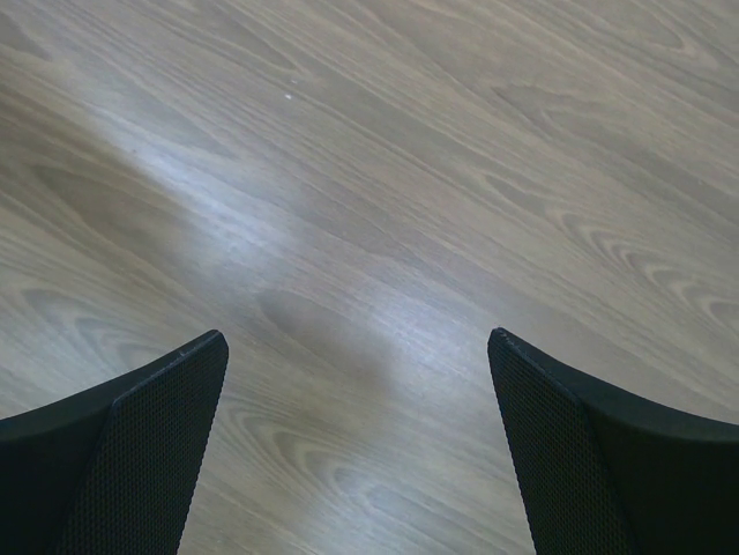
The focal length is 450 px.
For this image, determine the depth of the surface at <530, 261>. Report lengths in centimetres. 29.7 centimetres
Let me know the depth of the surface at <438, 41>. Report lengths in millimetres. 309 millimetres
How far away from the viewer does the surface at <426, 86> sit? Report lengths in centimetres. 30.5 centimetres
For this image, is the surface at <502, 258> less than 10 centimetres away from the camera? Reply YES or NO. NO
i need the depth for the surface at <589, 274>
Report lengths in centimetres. 29.9 centimetres
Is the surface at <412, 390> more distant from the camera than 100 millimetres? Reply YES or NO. YES
